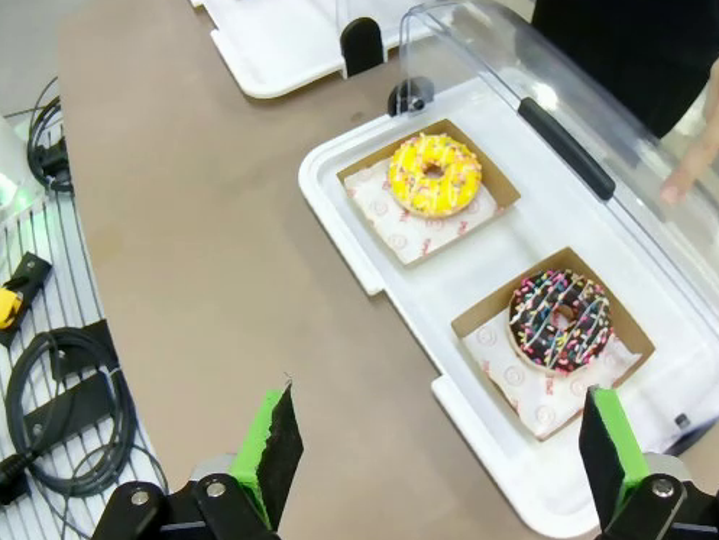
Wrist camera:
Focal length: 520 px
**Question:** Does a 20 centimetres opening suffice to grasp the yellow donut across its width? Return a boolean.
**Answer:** True

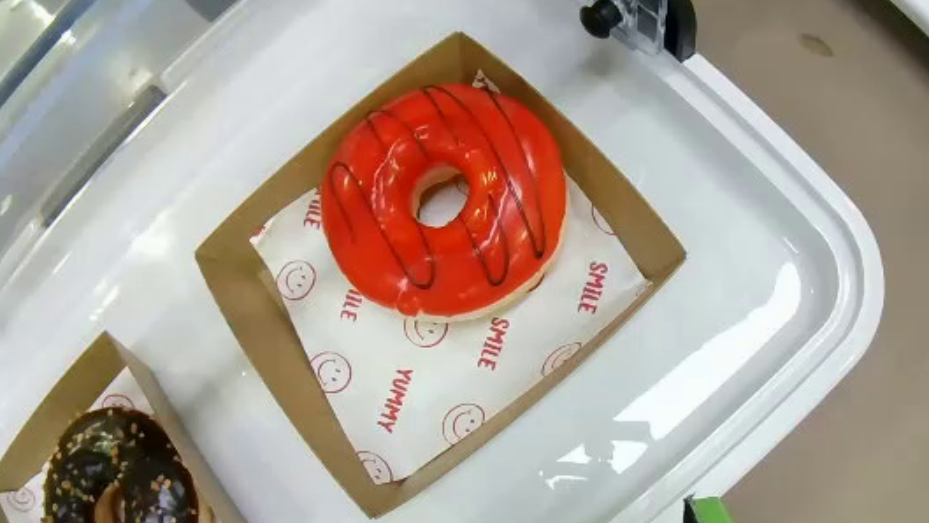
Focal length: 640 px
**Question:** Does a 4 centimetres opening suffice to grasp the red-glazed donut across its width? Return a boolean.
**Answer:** False

